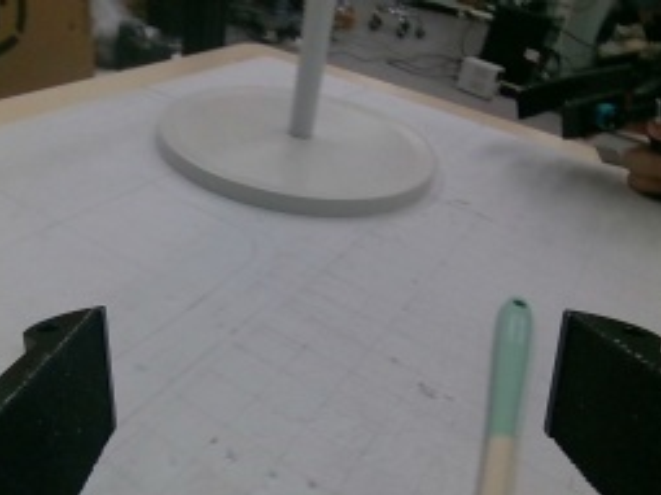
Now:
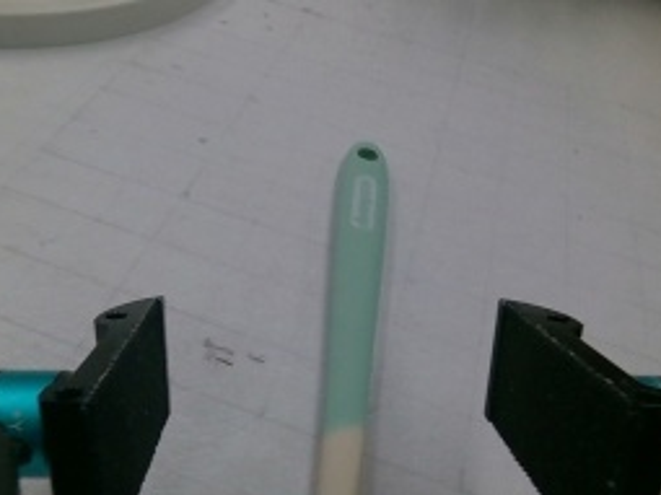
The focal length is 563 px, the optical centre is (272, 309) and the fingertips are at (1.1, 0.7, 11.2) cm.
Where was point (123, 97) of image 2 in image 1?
[366, 250]
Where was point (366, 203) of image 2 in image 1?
[518, 329]
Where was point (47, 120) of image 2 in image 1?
[325, 256]
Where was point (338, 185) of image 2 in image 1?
[499, 318]
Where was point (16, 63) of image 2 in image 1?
[305, 223]
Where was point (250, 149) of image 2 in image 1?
[443, 290]
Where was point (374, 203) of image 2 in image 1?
[523, 330]
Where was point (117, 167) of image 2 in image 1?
[366, 287]
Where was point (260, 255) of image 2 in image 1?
[450, 347]
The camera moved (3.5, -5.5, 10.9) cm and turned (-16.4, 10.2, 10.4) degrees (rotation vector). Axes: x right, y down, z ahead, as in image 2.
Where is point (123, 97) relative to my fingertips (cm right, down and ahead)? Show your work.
Same point in image 1: (366, 250)
Lens distortion: small
Without the rotation = (366, 250) rotated by (16.4, -10.2, -10.4) degrees = (240, 71)
Disparity in x = 240 - 123 = 117 px
Pixels from centre = 240 - 272 = -32 px
Depth = (focal length * move right - pixels from centre * move ahead) / disparity = (563 * 3.5 - (-32) * 10.9) / 117 = (1970.5 - (-348.8)) / 117 = 2319.3 / 117 = 19.8 cm
Right of the camera = (x - centre x) * depth / focal length = (123 - 272) * 19.8 / 563 = -5.2 cm
Down from the camera = (y - centre y) * depth / focal length = (97 - 309) * 19.8 / 563 = -7.5 cm
From the fingertips = (right, down, depth) - fingertips = (-5.2, -7.5, 19.8) - (1.1, 0.7, 11.2) = (-6.3, -8.2, 8.6) cm
Would closing now pinch that exact spot? no
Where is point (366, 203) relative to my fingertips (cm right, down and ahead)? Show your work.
Same point in image 1: (518, 329)
Lens distortion: small
Without the rotation = (518, 329) rotated by (16.4, -10.2, -10.4) degrees = (399, 133)
Disparity in y = 133 - 203 = -70 px
Pixels from centre = 133 - 309 = -176 px
Depth = (focal length * move down - pixels from centre * move ahead) / disparity = (563 * (-5.5) - (-176) * 10.9) / (-70) = (-3096.5 - (-1918.4)) / (-70) = -1178.1 / (-70) = 16.8 cm
Right of the camera = (x - centre x) * depth / focal length = (366 - 272) * 16.8 / 563 = 2.8 cm
Down from the camera = (y - centre y) * depth / focal length = (203 - 309) * 16.8 / 563 = -3.2 cm
From the fingertips = (right, down, depth) - fingertips = (2.8, -3.2, 16.8) - (1.1, 0.7, 11.2) = (1.7, -3.9, 5.6) cm
Would closing now pinch that exact spot? no
